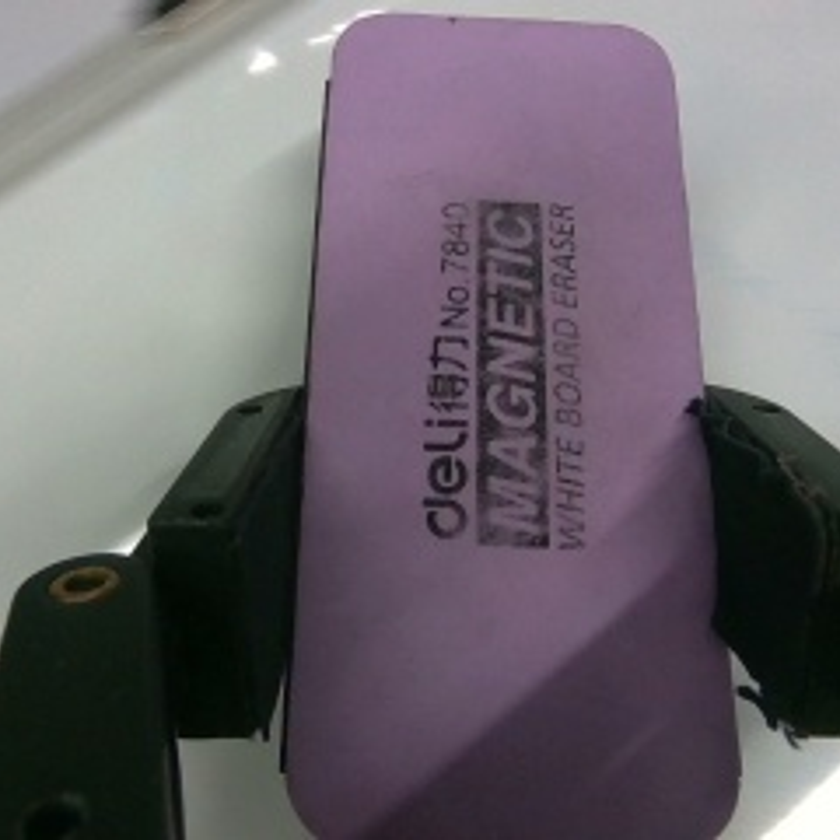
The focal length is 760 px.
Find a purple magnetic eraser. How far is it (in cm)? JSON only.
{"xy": [512, 691], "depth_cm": 7.6}
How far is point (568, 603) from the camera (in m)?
0.08
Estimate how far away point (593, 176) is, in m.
0.09
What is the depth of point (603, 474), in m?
0.08
